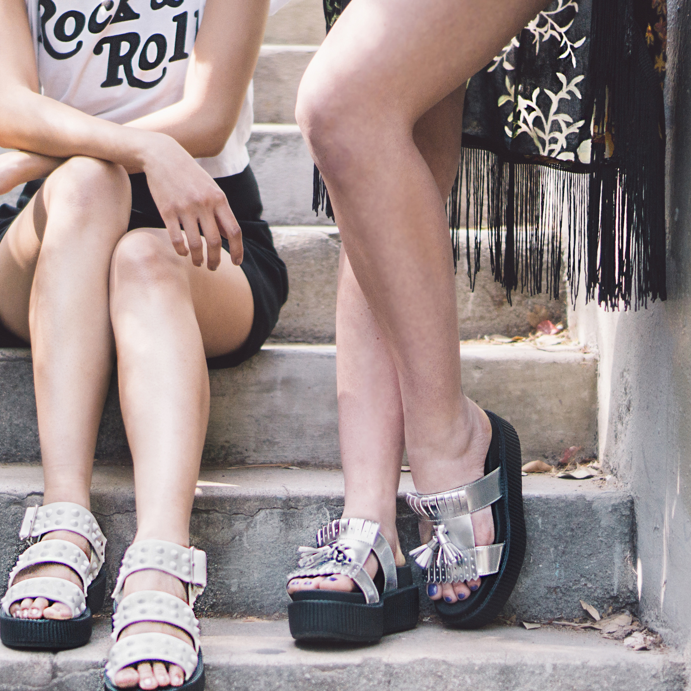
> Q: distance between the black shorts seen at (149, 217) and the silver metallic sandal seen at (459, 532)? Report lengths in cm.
56 cm
